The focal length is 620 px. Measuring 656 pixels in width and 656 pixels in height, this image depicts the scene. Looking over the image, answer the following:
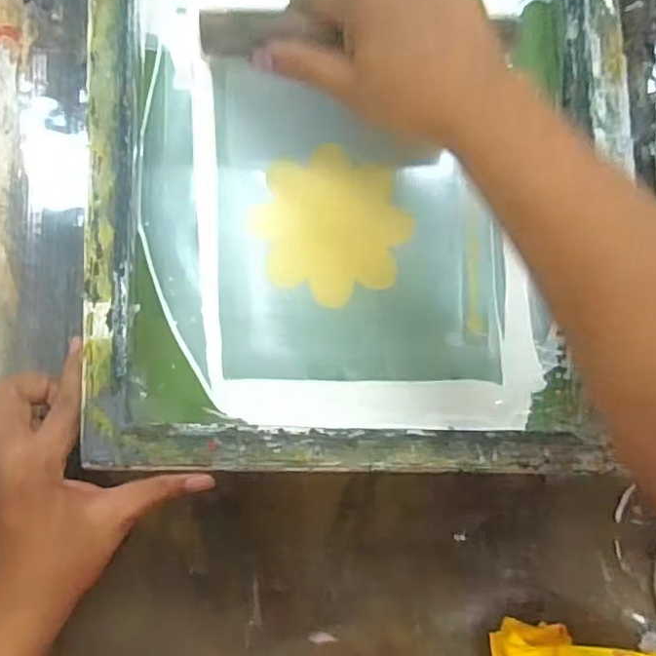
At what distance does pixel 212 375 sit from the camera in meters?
0.403

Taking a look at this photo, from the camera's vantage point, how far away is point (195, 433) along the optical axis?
357 millimetres

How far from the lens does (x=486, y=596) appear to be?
0.421 m

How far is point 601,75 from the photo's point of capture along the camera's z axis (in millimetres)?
447

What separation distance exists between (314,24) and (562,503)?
0.349m

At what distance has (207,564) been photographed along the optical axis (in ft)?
1.733

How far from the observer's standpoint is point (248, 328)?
16.28 inches

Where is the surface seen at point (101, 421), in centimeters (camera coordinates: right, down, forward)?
(-13.6, 5.7, 34.8)

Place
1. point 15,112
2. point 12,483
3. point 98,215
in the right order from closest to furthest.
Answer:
point 12,483
point 98,215
point 15,112

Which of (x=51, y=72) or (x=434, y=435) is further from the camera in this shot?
(x=51, y=72)

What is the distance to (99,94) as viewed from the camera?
1.273 feet

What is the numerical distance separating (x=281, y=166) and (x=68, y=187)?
14.7cm

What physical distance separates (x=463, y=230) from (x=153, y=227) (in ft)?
0.705

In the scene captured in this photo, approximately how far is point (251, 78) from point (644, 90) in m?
0.293

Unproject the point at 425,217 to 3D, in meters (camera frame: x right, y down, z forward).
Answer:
(0.063, -0.073, 0.447)

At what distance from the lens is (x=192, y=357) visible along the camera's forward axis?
1.317 feet

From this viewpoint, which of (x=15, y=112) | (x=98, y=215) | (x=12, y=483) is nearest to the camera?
(x=12, y=483)

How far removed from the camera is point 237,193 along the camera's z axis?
43.0 cm

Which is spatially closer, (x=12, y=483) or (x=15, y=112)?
(x=12, y=483)

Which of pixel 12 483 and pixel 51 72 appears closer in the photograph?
pixel 12 483

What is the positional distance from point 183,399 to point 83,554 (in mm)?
114

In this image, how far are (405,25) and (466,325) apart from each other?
0.191 meters

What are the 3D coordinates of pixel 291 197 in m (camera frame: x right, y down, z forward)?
(-0.029, -0.088, 0.436)
